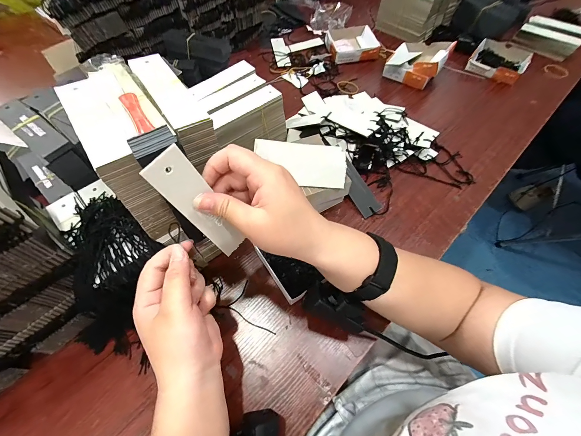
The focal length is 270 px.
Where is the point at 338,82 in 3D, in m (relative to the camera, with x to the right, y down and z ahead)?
(0.111, -0.316, 0.631)

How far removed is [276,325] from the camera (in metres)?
0.349

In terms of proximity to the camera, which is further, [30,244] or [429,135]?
[429,135]

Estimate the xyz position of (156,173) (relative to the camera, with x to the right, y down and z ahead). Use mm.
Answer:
(-95, -32, 191)

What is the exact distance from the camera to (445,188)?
0.460 meters

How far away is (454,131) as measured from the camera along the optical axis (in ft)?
1.769

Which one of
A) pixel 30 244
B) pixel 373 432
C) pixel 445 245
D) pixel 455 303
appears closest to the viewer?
pixel 30 244

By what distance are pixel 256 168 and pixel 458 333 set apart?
0.276 m

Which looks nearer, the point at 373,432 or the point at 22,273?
the point at 22,273

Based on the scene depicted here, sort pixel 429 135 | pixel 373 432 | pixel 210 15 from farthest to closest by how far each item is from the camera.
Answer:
pixel 210 15, pixel 429 135, pixel 373 432

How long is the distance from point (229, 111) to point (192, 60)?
0.751 feet

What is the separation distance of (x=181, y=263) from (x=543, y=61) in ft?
3.232

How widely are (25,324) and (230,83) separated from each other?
1.329ft

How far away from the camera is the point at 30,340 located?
0.289 m

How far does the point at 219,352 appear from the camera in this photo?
0.260 m

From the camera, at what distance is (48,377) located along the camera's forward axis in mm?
310

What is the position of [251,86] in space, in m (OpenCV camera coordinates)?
(-0.063, -0.214, 0.440)

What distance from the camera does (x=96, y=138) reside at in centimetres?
21.8

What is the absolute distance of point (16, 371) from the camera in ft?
1.007

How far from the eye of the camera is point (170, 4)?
0.532 metres

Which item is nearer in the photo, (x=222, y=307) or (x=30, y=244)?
(x=30, y=244)

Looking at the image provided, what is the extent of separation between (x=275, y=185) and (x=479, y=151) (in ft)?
1.584

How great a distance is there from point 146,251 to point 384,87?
0.616 meters
